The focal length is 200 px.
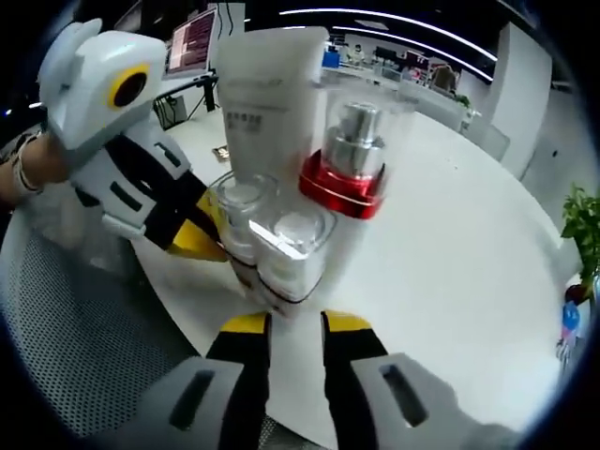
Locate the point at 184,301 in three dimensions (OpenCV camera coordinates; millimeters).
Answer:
(-110, 74, 157)

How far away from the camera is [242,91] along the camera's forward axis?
7.5 cm

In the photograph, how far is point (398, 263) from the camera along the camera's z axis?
19.7 cm

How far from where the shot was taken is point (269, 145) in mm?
88

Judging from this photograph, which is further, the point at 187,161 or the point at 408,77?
the point at 408,77

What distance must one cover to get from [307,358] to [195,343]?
0.320 ft

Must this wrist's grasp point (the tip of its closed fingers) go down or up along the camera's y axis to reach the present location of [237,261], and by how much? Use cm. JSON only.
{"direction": "up", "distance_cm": 3.5}

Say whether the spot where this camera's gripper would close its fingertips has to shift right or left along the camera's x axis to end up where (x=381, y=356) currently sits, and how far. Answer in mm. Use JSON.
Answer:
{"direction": "right", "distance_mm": 22}

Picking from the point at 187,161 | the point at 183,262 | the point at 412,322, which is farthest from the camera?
the point at 183,262

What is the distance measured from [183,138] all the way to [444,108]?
1.305 meters

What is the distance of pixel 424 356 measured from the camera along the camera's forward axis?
0.128 m

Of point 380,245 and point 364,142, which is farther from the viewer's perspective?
point 380,245

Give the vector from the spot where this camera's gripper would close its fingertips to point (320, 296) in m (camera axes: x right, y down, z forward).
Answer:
(0.009, 0.011, 0.044)

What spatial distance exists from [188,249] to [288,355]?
11.3 cm

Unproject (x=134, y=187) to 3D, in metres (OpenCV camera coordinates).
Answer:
(-0.103, -0.024, 0.091)

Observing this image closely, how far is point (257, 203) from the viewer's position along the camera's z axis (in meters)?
0.077

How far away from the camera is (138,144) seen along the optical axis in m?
0.094

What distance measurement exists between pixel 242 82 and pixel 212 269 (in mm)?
169

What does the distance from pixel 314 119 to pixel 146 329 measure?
0.748 feet

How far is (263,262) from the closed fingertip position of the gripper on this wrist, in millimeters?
66

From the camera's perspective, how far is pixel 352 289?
0.582 ft

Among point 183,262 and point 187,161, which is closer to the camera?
point 187,161

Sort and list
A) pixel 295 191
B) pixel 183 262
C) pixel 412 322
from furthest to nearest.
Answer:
pixel 183 262 > pixel 412 322 > pixel 295 191

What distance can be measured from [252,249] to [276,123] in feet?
0.189

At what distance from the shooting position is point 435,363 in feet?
0.396

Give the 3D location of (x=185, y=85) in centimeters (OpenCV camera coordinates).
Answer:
(-31.3, -38.5, 37.8)

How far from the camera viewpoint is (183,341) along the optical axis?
0.136 m
